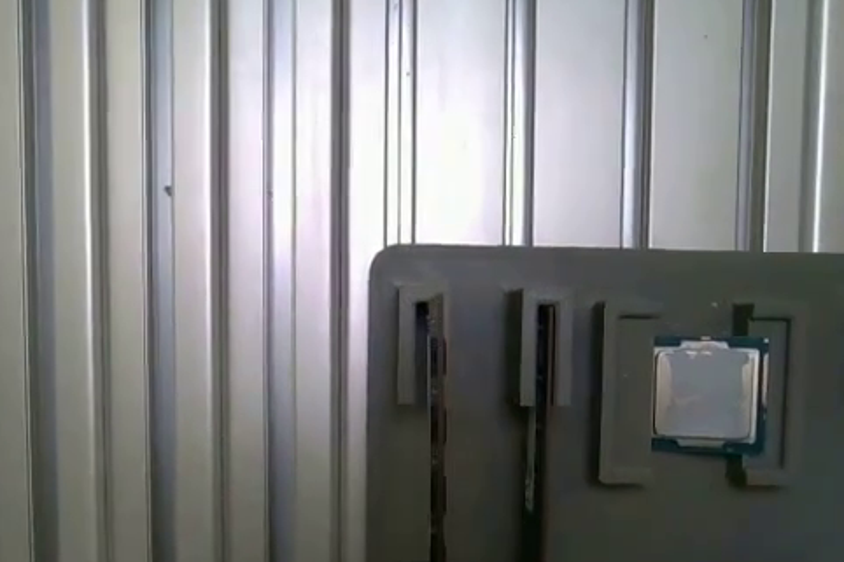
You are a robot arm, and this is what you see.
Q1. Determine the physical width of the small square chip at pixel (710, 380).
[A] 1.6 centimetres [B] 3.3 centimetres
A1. B

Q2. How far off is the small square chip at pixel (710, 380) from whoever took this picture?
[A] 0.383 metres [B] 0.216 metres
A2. B

